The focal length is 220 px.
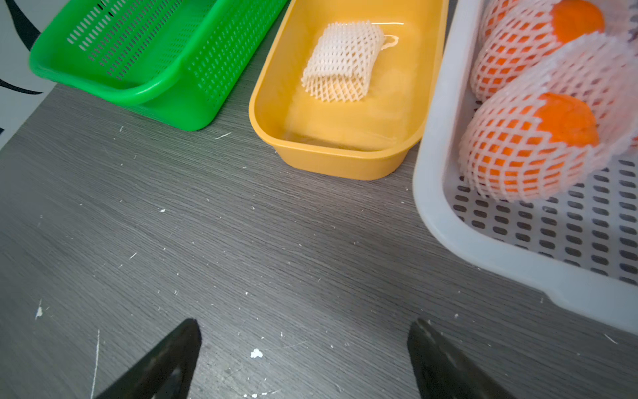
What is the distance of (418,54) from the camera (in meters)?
0.266

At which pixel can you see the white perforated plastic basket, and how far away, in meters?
(434, 172), 0.114 meters

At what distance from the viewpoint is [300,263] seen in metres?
0.217

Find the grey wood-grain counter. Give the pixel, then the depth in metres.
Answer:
(241,242), 0.239 metres

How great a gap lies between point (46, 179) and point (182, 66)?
0.340 m

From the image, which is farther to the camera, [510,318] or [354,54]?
[354,54]

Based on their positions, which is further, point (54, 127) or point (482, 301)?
point (54, 127)

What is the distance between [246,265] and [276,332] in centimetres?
6.6

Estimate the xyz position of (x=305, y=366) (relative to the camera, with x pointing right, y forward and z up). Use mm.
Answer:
(-1, 187, -129)

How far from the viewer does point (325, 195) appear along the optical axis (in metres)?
0.236

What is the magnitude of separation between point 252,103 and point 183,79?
0.083 meters

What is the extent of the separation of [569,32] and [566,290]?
17.7cm

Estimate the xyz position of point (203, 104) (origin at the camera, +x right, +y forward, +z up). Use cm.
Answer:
(-12.7, 27.4, 11.1)

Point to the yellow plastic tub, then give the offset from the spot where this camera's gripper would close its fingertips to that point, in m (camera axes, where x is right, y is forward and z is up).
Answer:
(331, 162), offset (0.020, 0.098, 0.082)

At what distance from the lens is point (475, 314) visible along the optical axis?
0.173 m

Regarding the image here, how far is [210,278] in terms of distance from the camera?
0.764 ft

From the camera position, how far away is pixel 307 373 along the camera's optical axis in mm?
185

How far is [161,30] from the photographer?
0.394 metres

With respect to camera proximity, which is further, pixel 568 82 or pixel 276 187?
pixel 276 187

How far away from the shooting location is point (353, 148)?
24.4 cm
